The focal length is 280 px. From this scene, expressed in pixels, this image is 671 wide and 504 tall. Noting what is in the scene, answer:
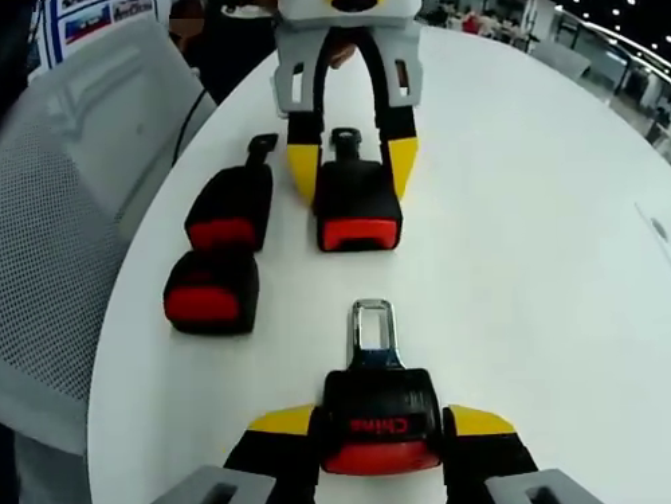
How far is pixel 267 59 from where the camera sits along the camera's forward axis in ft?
1.727

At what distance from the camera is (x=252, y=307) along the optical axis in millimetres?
151

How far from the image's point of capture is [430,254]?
185 mm

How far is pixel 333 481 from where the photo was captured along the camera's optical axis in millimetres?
105

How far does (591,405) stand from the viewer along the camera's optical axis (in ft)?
0.353

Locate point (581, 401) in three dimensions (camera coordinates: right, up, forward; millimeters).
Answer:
(154, -94, 111)

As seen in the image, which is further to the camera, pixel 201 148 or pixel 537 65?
pixel 537 65

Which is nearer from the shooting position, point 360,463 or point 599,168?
point 360,463

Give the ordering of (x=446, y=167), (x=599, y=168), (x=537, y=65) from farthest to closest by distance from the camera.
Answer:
(x=537, y=65), (x=599, y=168), (x=446, y=167)

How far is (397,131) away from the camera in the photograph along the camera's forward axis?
183 mm

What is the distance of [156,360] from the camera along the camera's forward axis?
143 mm

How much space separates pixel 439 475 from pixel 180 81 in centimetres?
47.9

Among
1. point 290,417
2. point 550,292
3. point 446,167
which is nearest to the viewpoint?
point 290,417

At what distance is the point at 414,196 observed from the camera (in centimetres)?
22.0

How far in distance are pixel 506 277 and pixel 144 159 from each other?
36.9 cm

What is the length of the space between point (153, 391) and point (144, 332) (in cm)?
4.1

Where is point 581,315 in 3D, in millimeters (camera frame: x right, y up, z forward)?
(179, -44, 148)

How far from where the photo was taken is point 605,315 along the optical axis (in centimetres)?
14.4

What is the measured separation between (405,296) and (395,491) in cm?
11.2

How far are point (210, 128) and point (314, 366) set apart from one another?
0.315m

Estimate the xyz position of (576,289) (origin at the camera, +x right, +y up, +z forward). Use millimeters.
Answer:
(185, -27, 161)

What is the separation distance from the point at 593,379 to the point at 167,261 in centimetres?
31.9

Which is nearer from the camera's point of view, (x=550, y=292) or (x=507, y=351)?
(x=507, y=351)
